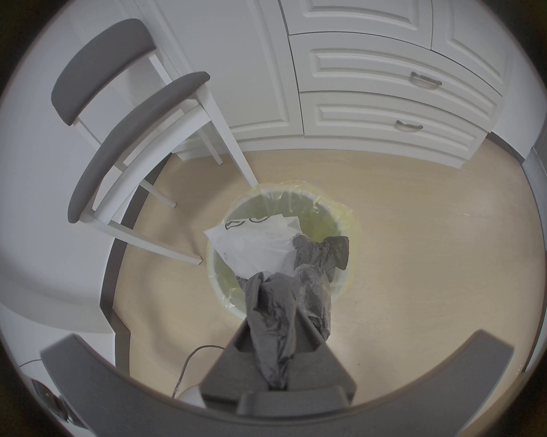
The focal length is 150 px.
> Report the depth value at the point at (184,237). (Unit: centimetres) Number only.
58.0
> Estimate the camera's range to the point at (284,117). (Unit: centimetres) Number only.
49.1
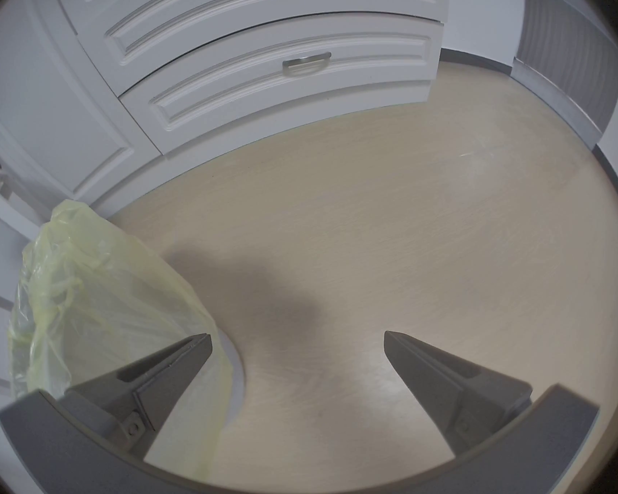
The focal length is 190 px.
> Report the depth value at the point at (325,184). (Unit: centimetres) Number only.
34.9
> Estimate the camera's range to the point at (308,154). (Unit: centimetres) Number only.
39.4
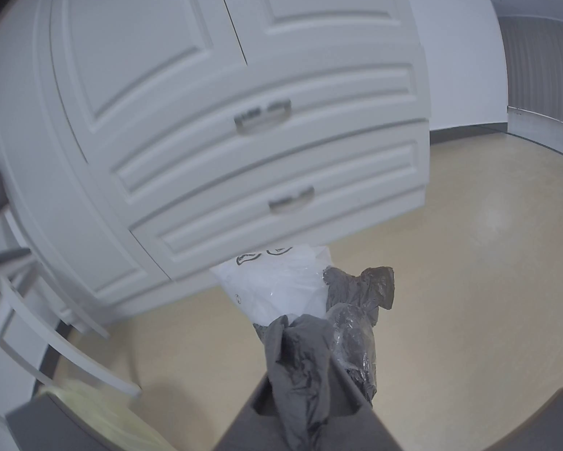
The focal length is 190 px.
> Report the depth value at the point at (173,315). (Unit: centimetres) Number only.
49.2
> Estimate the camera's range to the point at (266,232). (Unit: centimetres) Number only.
46.3
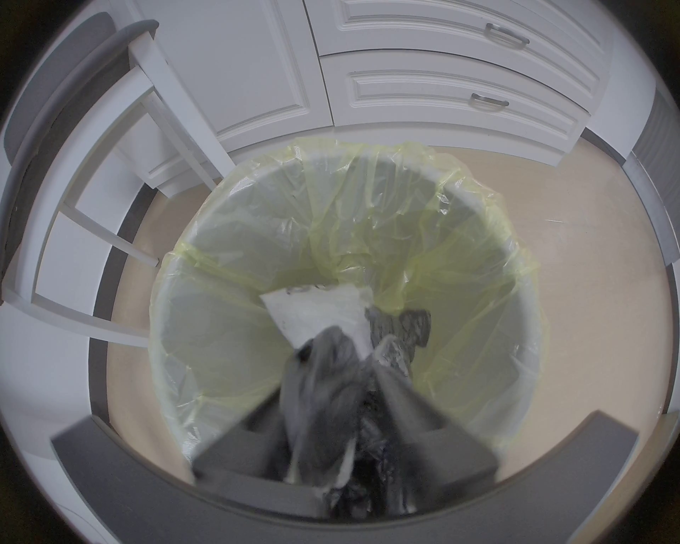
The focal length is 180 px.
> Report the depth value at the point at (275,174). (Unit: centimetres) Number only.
11.7
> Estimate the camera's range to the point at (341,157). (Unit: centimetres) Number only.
11.4
